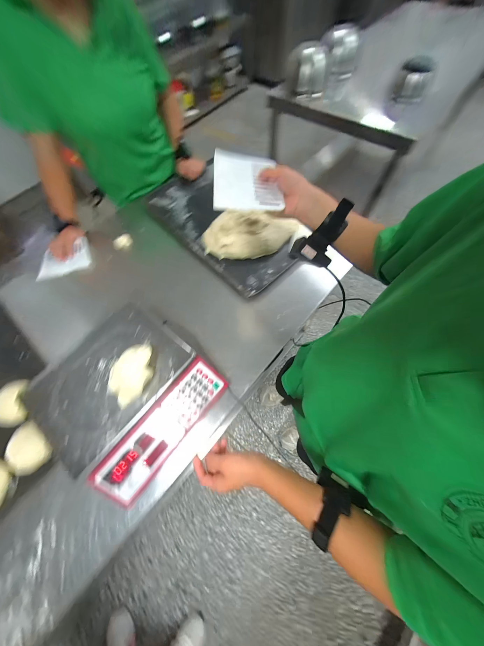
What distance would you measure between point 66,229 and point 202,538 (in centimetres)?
141.8

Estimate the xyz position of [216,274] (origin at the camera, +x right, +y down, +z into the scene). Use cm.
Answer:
(-7.6, -14.8, 65.0)

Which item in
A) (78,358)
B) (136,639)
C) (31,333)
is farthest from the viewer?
(136,639)

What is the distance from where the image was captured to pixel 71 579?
1.259 feet

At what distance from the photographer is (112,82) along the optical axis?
67.2 centimetres

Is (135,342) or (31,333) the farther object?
(31,333)

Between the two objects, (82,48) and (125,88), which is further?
(125,88)

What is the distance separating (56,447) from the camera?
396 mm

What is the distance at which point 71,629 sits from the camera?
841 millimetres

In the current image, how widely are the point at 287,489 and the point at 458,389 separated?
25.4 centimetres

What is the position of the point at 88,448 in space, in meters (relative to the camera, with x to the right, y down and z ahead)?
(-0.278, 0.227, 0.386)

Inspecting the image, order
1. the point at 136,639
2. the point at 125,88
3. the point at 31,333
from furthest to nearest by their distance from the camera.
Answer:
the point at 136,639 → the point at 125,88 → the point at 31,333

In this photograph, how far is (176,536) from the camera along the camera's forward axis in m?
1.00

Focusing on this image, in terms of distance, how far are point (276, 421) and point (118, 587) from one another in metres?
0.98

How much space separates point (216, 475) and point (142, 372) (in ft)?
0.73

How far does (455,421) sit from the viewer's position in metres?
0.16

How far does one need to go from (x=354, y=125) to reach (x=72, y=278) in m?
1.47

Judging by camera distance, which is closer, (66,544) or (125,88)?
(66,544)

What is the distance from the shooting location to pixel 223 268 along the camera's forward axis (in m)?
0.66

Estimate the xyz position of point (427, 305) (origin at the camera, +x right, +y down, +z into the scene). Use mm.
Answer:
(176, -16, 203)

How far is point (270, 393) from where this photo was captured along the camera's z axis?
119.8 cm

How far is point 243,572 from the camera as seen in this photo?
94.9 centimetres

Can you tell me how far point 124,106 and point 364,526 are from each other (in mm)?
1209
